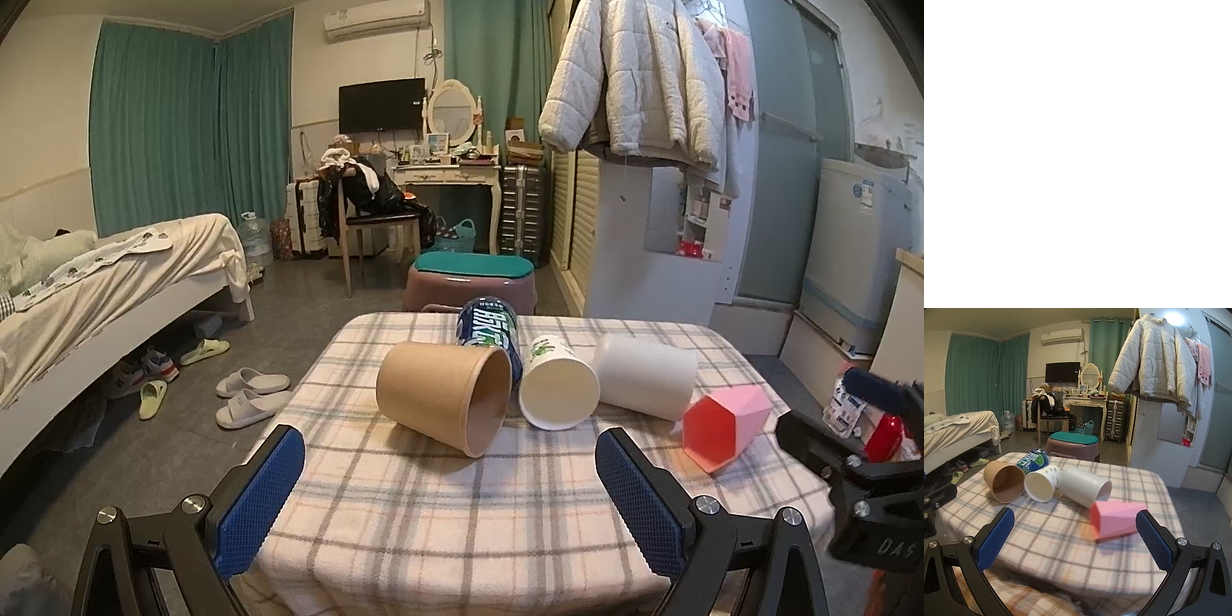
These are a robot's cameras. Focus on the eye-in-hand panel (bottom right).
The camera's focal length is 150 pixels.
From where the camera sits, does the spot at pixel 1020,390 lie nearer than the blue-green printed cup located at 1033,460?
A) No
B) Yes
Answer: A
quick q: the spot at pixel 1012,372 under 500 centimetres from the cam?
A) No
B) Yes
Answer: B
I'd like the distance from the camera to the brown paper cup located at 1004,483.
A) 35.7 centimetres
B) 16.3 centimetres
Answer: A
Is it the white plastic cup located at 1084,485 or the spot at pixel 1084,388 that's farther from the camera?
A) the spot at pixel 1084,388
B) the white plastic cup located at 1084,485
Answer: A
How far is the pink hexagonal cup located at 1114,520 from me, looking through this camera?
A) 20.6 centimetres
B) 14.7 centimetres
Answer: A
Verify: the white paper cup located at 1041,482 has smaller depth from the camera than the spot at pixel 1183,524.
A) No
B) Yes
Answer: B
